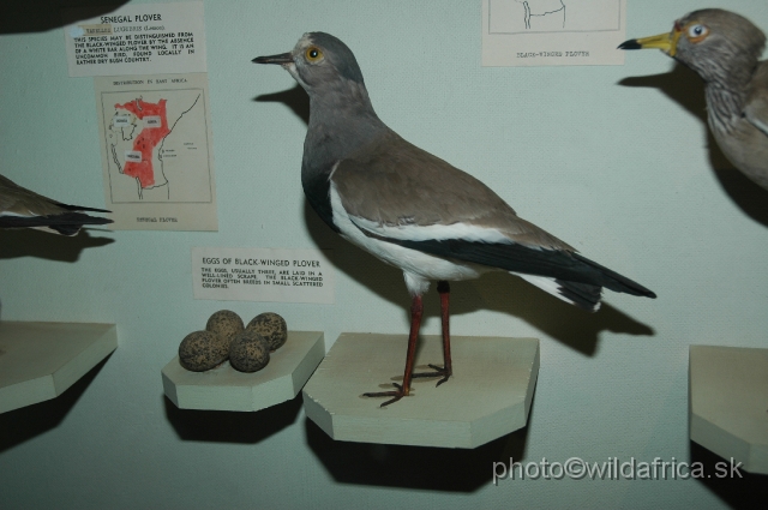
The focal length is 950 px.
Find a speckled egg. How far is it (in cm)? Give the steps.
Location: (203, 351)
Opposite edges: (179, 355), (228, 346)
Apparent size = √((228 − 179)² + (355 − 346)²) = 50 px
True size ≈ 3.5 cm
Distance = focal length × true size / apparent size = 950 × 3.5 / 50 = 66.5 cm
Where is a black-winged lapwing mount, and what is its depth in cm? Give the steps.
Location: (419, 202)
Opposite edges: (257, 61), (592, 310)
Apparent size = √((592 − 257)² + (310 − 61)²) = 417 px
True size ≈ 26.9 cm
Distance = focal length × true size / apparent size = 950 × 26.9 / 417 = 61.3 cm
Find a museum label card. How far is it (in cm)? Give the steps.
Location: (157, 151)
Opposite edges: (144, 76), (171, 229)
Apparent size = √((171 − 144)² + (229 − 76)²) = 155 px
True size ≈ 12.0 cm
Distance = focal length × true size / apparent size = 950 × 12.0 / 155 = 73.5 cm
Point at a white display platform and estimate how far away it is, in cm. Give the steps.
Location: (427, 406)
Opposite edges: (305, 396), (533, 387)
Apparent size = √((533 − 305)² + (396 − 387)²) = 228 px
True size ≈ 15.3 cm
Distance = focal length × true size / apparent size = 950 × 15.3 / 228 = 63.8 cm
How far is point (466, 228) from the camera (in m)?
0.598
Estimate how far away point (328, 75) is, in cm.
63.0
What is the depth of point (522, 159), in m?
0.684
